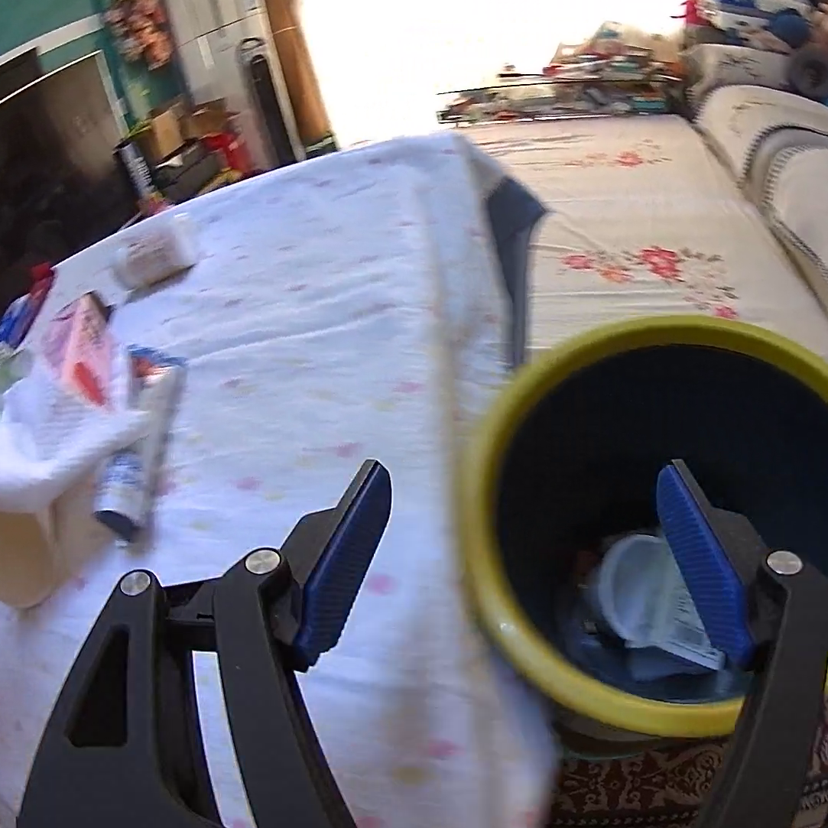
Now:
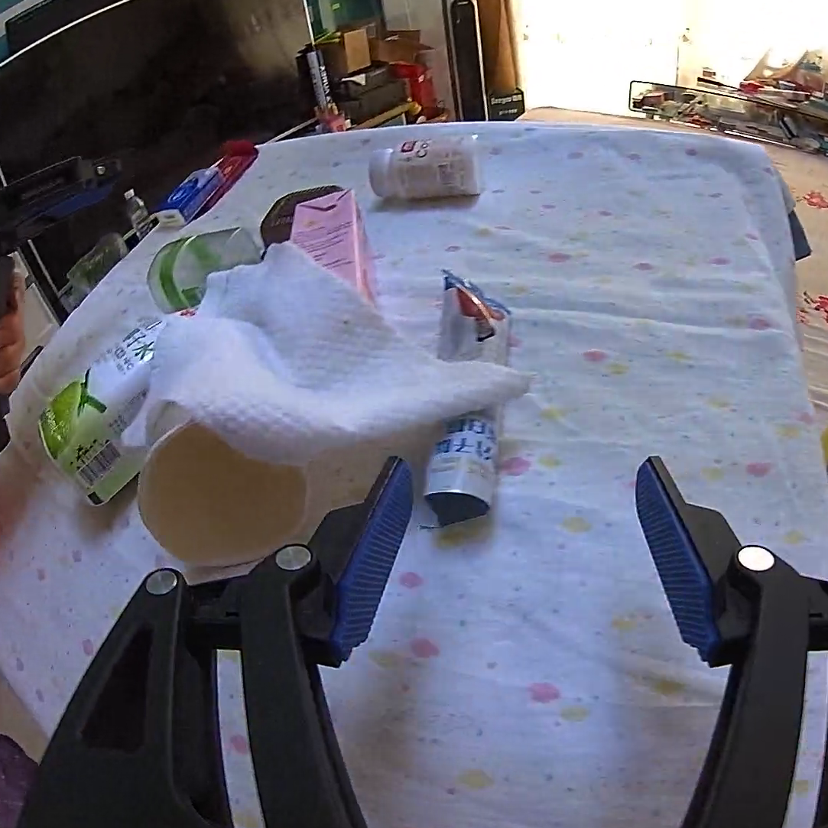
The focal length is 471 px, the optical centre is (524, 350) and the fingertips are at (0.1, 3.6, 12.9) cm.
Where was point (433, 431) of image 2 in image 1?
[100, 471]
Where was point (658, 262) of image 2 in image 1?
[312, 279]
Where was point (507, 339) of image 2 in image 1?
[173, 388]
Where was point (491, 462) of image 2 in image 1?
[133, 486]
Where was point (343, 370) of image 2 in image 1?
[59, 441]
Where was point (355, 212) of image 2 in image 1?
[85, 315]
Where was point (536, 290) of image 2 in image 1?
[209, 338]
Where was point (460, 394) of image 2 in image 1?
[109, 439]
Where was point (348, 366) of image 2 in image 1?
[60, 438]
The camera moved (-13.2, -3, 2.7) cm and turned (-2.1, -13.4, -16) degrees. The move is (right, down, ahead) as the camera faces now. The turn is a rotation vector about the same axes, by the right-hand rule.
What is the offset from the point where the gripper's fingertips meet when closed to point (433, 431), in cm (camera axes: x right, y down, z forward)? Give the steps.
Match in image 1: (100, 471)
Lens distortion: too large to triangulate
Estimated depth ~ 16.2 cm
Right of the camera = (x - centre x) * depth / focal length = (433 - 524) * 16.2 / 471 = -3.1 cm
Down from the camera = (y - centre y) * depth / focal length = (431 - 350) * 16.2 / 471 = 2.8 cm
Offset = (right, down, depth) - fingertips = (-3.1, 2.8, 16.2) - (0.1, 3.6, 12.9) = (-3.2, -0.8, 3.3) cm
Would closing now pinch that exact spot? no
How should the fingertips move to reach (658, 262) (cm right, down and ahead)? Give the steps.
Match in image 1: (312, 279)
Lens distortion: too large to triangulate
Estimated depth ~ 27.3 cm
Right of the camera ~ 8.1 cm
Down from the camera ~ -5.3 cm
Offset = (right, down, depth) - fingertips = (8.1, -5.3, 27.3) - (0.1, 3.6, 12.9) = (8.0, -8.9, 14.4) cm
Would closing now pinch that exact spot? no
